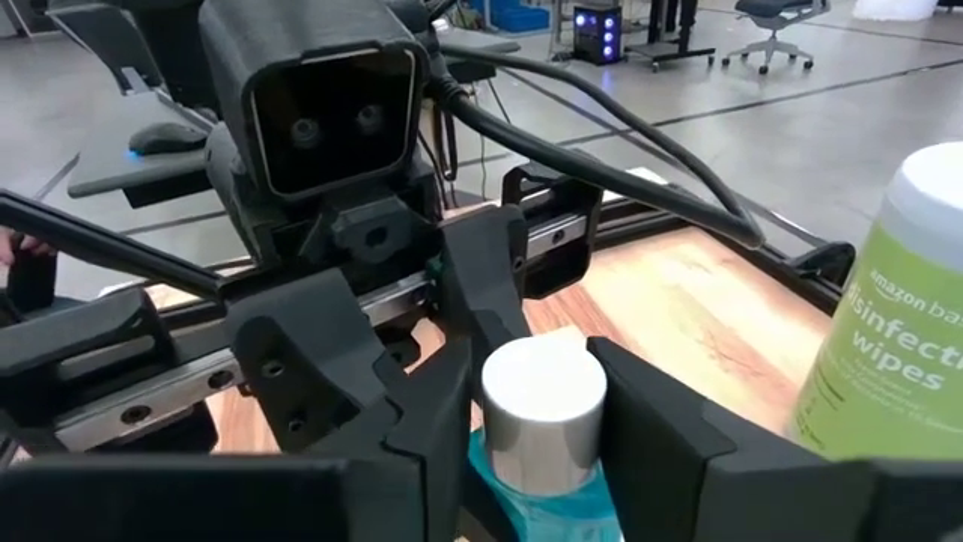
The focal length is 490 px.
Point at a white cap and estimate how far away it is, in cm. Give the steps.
Pixel: (543, 375)
Opposite edges: (543, 336), (543, 496)
Size in the image = 496 − 336 = 160 px
Actual size ≈ 3.0 cm
Distance = focal length × actual size ÷ size in the image = 490 × 3.0 ÷ 160 = 9.2 cm
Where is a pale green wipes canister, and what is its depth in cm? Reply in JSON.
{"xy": [880, 398], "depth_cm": 28.0}
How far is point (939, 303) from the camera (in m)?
0.24
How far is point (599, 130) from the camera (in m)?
3.27
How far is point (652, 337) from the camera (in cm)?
46.7
